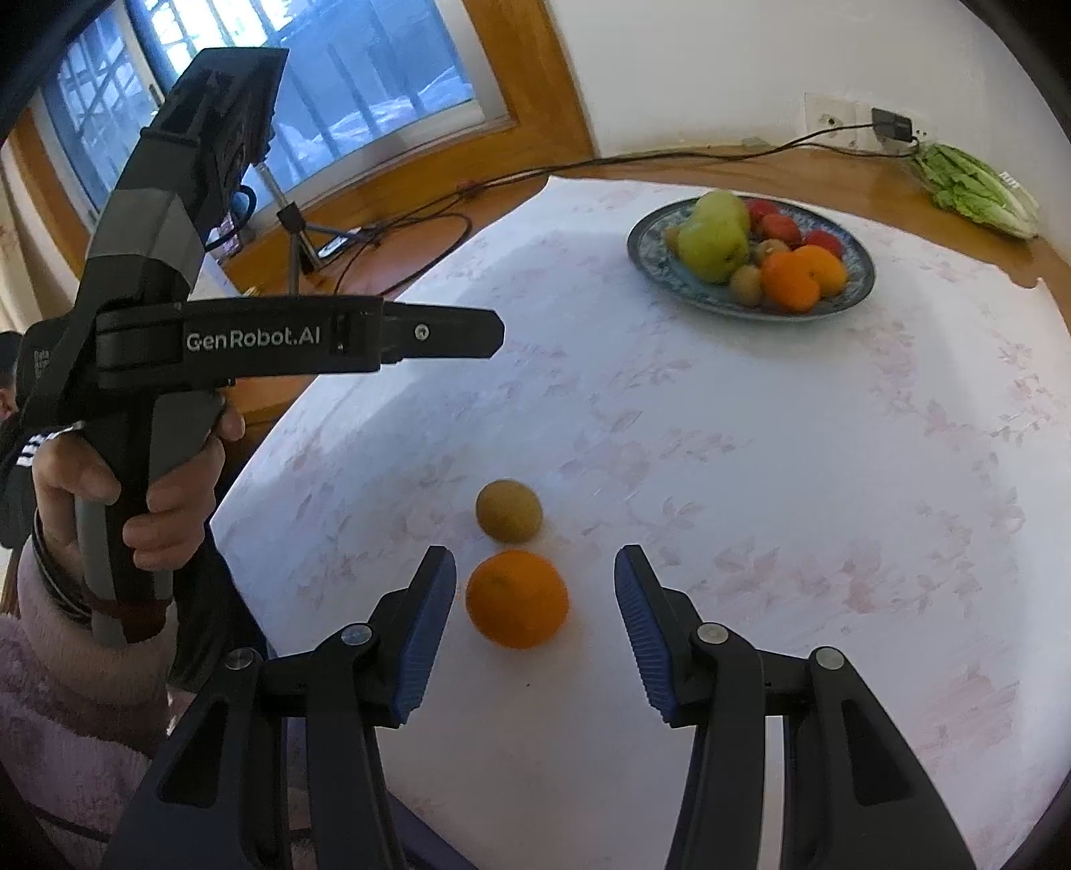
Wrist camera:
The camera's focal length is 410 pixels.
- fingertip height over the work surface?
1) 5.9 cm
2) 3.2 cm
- 2
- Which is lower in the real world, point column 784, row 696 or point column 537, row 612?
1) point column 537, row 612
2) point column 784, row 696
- 1
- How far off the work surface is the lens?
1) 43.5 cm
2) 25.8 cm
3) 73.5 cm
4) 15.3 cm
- 4
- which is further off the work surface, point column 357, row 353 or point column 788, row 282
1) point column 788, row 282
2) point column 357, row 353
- 2
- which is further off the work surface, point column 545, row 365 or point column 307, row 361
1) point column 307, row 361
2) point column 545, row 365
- 1
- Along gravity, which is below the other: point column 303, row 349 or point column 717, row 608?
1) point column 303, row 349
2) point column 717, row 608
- 2
